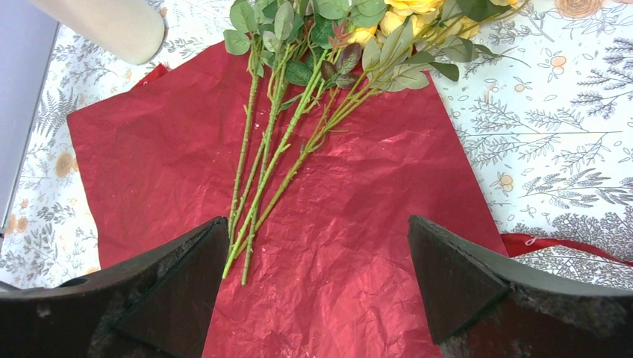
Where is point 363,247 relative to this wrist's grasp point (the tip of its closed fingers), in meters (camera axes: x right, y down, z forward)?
(0.049, 0.053, 0.207)

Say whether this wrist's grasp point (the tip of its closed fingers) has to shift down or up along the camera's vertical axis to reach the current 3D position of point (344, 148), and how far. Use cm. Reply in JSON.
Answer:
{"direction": "up", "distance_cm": 5.9}

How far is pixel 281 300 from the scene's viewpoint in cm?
38.1

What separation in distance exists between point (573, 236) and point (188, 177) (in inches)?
17.81

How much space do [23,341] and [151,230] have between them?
0.463 metres

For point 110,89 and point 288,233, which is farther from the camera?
point 110,89

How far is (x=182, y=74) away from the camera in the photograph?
1.616 feet

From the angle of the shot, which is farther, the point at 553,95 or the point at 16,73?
the point at 16,73

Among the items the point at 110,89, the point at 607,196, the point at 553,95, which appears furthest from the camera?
the point at 110,89

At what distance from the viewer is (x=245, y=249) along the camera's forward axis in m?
0.410

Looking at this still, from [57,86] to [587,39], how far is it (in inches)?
32.39

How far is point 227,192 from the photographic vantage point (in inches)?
17.06

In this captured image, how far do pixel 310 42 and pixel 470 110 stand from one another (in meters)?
0.193

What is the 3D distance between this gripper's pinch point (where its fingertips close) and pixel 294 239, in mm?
244

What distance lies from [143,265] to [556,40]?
0.407 m

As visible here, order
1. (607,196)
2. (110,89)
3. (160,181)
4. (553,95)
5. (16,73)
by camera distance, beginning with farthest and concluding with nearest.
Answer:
1. (16,73)
2. (110,89)
3. (160,181)
4. (553,95)
5. (607,196)

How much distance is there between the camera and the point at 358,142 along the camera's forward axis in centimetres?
37.8

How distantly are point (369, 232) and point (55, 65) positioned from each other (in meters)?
0.695

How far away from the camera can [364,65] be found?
37.1 centimetres

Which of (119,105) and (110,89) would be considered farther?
(110,89)

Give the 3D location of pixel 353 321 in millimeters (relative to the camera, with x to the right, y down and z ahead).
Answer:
(37, 151, 348)

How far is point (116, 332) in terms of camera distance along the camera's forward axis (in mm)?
68

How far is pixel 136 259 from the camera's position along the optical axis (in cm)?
9.3

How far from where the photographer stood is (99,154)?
507 millimetres

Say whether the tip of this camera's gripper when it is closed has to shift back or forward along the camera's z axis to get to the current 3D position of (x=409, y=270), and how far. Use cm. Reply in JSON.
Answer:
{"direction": "forward", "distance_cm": 18.8}

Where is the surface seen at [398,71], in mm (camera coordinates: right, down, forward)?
(85, -119, 347)

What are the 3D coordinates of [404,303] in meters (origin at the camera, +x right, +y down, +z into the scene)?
(0.088, 0.126, 0.334)
